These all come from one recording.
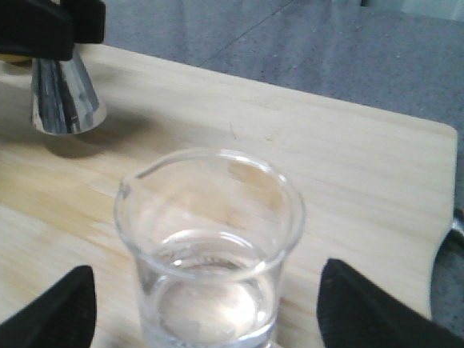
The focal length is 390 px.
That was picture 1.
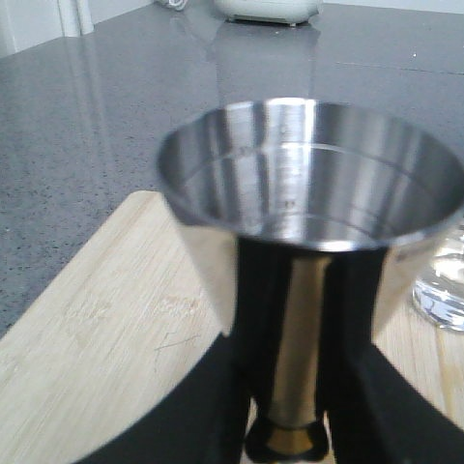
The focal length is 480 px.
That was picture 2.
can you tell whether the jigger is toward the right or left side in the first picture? left
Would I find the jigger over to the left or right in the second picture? right
